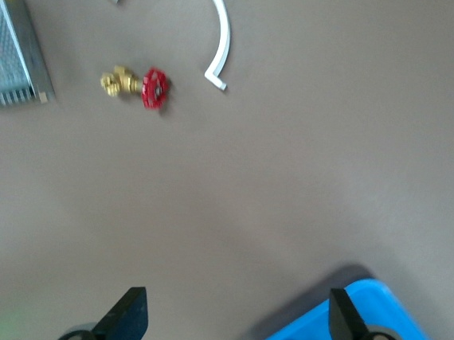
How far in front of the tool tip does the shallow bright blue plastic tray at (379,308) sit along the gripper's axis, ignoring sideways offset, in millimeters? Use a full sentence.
The shallow bright blue plastic tray at (379,308) lies ahead of the gripper tips, along the gripper axis, by 311 mm.
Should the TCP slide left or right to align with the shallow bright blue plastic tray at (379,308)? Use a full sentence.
Compared with the jaws, the shallow bright blue plastic tray at (379,308) is off to the right.
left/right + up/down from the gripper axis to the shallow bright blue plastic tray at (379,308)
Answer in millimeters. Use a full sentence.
To line the gripper up with the shallow bright blue plastic tray at (379,308) in its own frame, it should move 204 mm right and 157 mm down.
